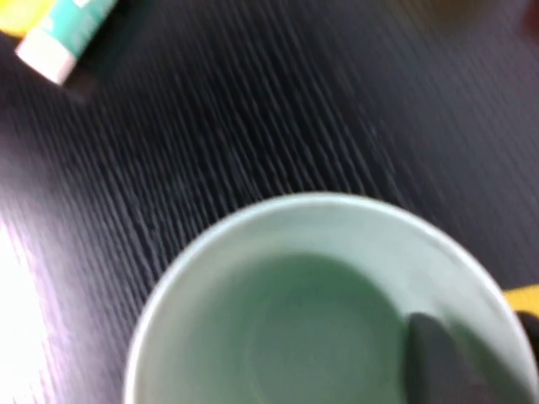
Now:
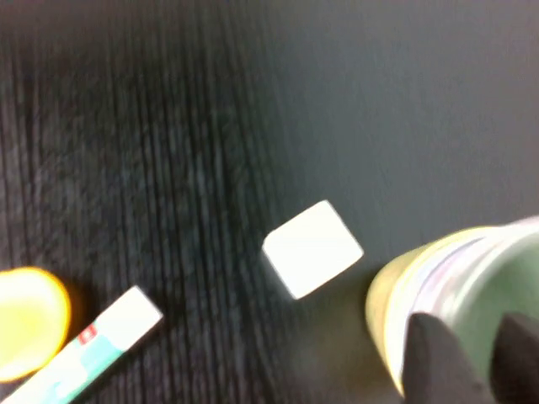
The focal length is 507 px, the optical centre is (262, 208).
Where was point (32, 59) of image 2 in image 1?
out of view
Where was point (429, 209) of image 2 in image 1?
out of view
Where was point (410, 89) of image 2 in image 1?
out of view
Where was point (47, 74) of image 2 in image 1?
out of view
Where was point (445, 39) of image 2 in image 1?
out of view
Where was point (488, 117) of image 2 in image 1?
out of view
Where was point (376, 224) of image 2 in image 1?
out of view
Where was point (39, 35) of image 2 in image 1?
out of view
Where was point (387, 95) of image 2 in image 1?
out of view
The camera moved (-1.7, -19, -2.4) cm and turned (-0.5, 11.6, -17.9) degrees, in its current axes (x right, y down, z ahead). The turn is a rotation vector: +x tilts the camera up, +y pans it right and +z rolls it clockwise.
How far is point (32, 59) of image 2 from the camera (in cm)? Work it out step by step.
In image 1: out of view, so can't triangulate
Depth by eye ≈ 29.6 cm
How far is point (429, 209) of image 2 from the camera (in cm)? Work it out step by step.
In image 1: out of view, so can't triangulate
Depth by eye ≈ 29.9 cm
